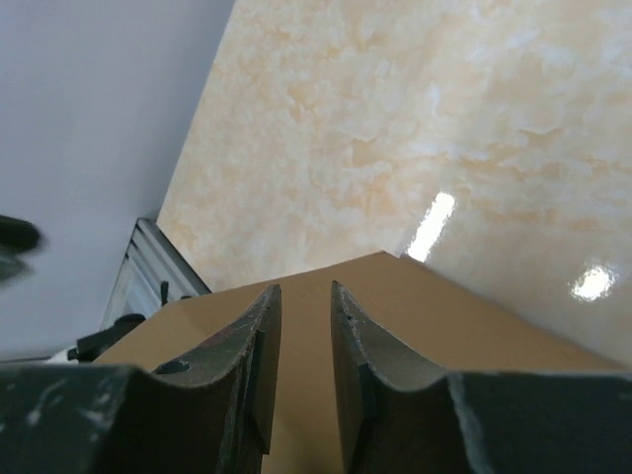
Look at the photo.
Q: i need the depth for the surface at (x=504, y=286)
Measure in meters.
A: 0.274 m
Q: What's the camera depth reading for the surface at (x=574, y=210) in meters?
A: 0.250 m
Q: Which one is deeper in the image, the surface at (x=283, y=446) or the surface at (x=481, y=113)?
A: the surface at (x=481, y=113)
Q: how far past the surface at (x=455, y=127) is the surface at (x=285, y=108), depth-wise
Measure in meters.
A: 0.137 m
Q: How long would a straight line from the surface at (x=504, y=286) to the surface at (x=285, y=108) be in meters?
A: 0.304 m
